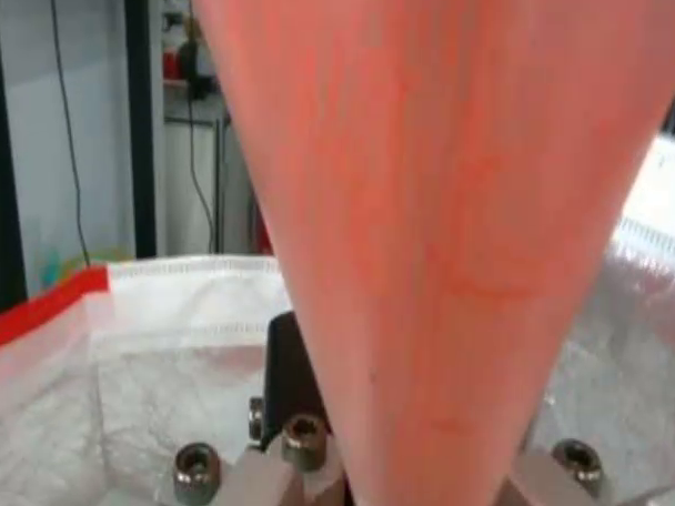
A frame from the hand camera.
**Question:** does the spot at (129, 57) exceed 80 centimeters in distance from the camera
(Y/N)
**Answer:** Y

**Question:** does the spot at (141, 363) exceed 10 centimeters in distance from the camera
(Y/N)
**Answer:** Y

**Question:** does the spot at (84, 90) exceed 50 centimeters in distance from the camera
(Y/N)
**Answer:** Y

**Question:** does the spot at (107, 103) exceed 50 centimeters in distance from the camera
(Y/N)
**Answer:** Y

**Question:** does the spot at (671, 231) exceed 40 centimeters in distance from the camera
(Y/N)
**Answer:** N

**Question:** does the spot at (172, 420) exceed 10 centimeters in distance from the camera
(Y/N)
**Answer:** Y

